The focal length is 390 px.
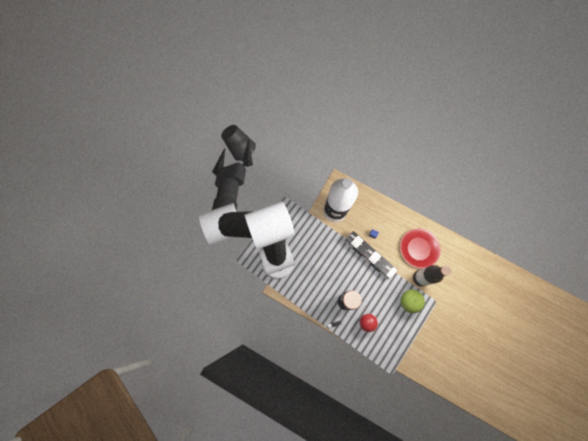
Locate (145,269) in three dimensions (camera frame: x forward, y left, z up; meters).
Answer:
(2.045, 0.779, -0.257)

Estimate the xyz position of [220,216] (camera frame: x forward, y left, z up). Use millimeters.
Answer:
(981, 186, 10)

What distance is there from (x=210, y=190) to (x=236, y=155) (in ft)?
3.280

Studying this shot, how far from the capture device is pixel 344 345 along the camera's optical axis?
1.970 m

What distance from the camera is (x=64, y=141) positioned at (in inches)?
87.08

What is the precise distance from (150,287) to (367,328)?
1.230 m

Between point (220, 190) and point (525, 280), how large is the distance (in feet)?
3.713

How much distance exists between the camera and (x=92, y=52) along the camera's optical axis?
235.6cm

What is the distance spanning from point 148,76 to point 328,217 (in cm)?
159.7

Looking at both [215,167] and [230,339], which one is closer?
[215,167]

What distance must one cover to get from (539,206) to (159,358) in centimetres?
219.7

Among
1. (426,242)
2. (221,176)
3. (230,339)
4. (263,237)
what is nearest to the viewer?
(263,237)

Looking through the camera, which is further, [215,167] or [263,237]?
[215,167]

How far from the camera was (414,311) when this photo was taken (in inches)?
51.45

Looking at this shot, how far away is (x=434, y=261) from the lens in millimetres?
1395

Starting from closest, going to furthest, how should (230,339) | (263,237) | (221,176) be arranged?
(263,237)
(221,176)
(230,339)

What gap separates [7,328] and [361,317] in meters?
1.806

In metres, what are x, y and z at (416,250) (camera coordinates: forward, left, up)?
(1.418, -0.446, -0.109)

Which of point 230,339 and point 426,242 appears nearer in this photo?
point 426,242

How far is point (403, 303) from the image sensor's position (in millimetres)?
1317

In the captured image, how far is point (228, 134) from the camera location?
3.816 feet

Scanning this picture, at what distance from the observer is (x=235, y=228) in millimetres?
933

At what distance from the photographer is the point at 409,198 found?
7.106ft
